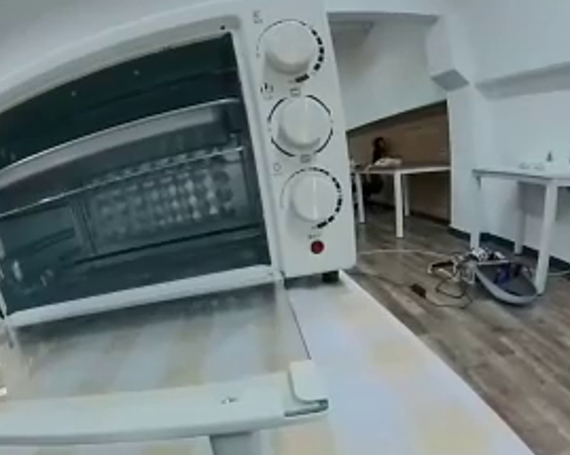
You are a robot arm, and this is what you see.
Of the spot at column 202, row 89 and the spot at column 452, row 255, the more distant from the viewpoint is the spot at column 452, row 255.
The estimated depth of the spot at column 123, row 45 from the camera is 25 cm.
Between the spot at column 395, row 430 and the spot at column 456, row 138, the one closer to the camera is the spot at column 395, row 430.
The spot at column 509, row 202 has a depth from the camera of 276 cm.
